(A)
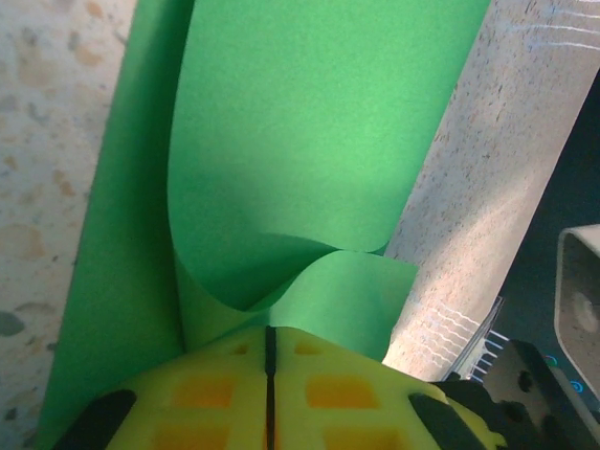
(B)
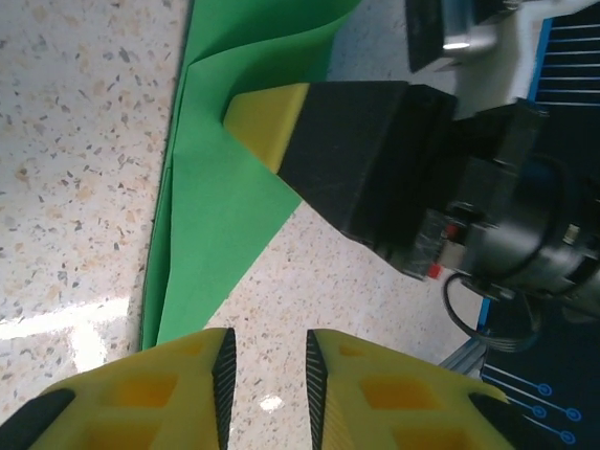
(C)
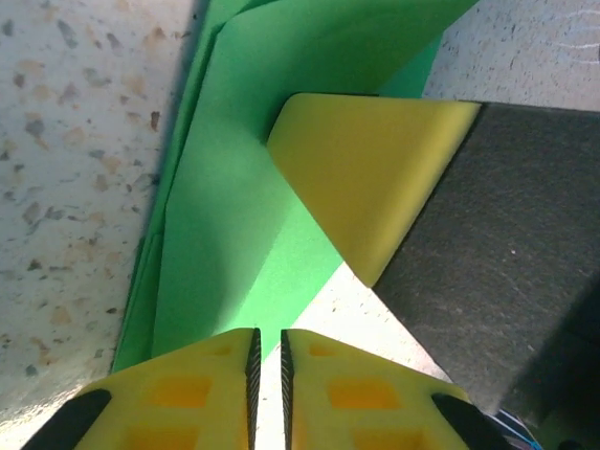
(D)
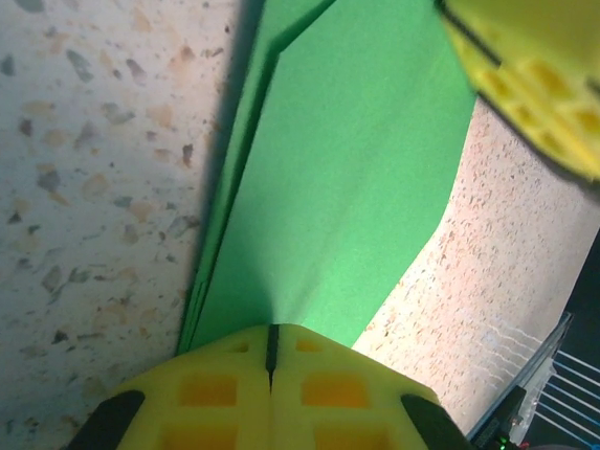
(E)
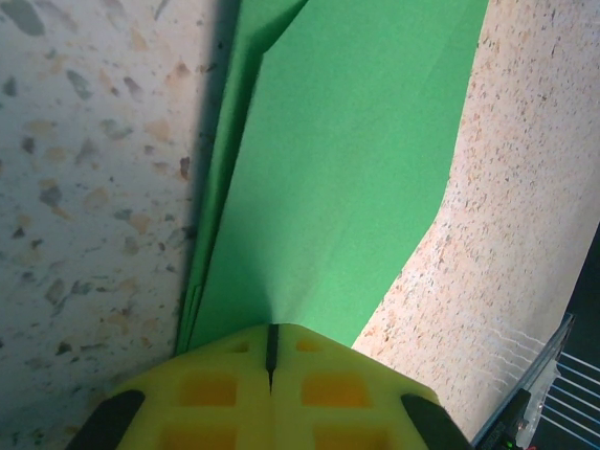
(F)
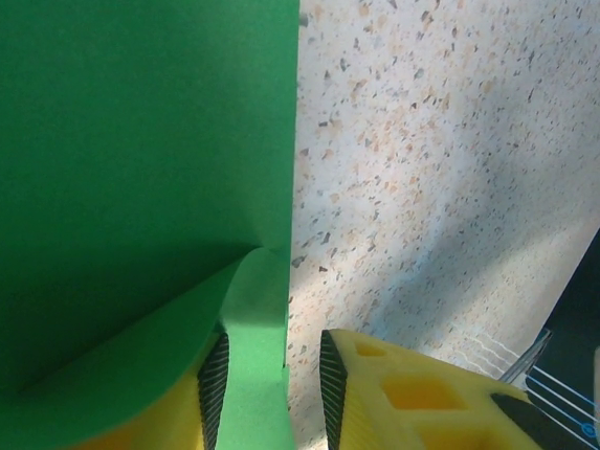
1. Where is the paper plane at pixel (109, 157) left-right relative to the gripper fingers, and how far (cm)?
left by 2.3
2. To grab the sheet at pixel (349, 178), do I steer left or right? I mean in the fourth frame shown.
right
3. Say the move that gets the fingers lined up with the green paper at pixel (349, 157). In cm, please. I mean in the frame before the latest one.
right by 1.7, up by 4.0
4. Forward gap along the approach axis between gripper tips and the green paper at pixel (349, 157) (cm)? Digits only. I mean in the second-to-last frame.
1.6
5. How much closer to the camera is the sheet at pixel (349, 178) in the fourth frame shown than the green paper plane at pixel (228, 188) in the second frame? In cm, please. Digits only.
9.4
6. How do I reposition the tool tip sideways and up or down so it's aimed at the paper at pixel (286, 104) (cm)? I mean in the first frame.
right by 0.2, up by 5.5
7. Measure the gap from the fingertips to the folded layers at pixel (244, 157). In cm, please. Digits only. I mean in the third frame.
4.4
